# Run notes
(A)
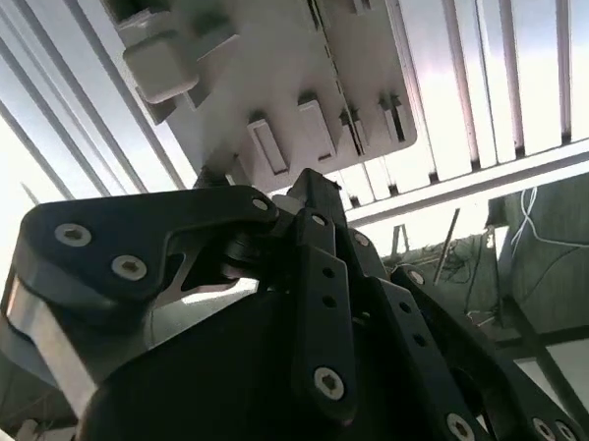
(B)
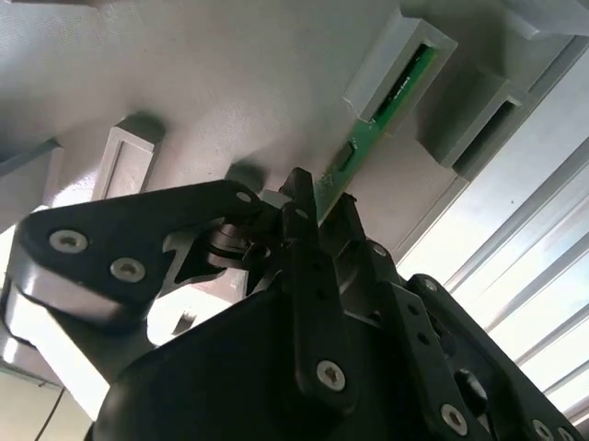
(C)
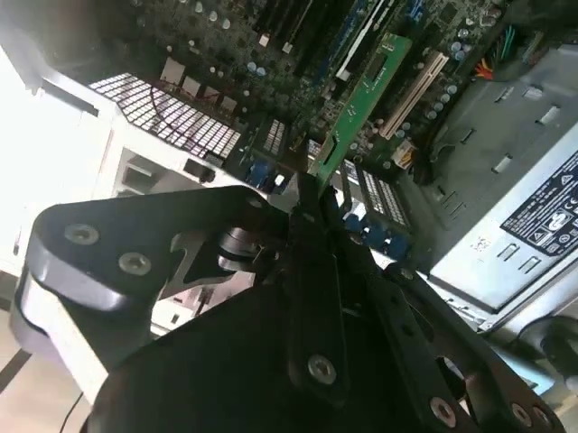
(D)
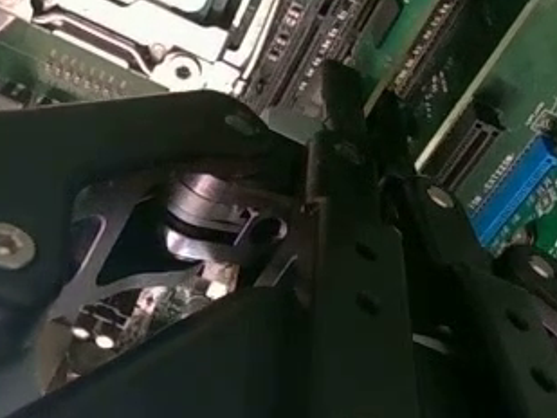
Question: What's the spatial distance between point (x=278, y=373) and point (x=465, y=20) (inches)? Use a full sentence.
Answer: In the real scene, point (x=278, y=373) and point (x=465, y=20) are separated by 4.3 inches, point to point.

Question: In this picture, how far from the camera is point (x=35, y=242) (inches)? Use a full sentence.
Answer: Point (x=35, y=242) lies at roughly 3.1 inches from the camera.

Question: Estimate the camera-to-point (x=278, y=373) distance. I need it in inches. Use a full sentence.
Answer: In this image, the depth of point (x=278, y=373) is roughly 3.1 inches.

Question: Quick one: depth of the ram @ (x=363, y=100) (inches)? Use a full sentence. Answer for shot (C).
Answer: In camera coordinates, the ram @ (x=363, y=100) has a depth of 6.2 inches.

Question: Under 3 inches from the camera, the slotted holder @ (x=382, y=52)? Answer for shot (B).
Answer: no

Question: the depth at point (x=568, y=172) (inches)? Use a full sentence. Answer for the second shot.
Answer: Relative to the camera, point (x=568, y=172) sits at a depth of 6.5 inches.

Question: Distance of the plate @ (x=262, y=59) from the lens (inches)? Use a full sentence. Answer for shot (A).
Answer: The distance between the lens and the plate @ (x=262, y=59) is 12.4 inches.

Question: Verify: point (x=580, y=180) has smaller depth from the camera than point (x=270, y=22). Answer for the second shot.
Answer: no

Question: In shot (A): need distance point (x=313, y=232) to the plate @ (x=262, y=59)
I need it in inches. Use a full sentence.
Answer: Between point (x=313, y=232) and the plate @ (x=262, y=59), the distance is 9.6 inches.

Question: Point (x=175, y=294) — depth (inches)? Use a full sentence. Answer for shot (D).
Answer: The depth of point (x=175, y=294) is 9.1 inches.

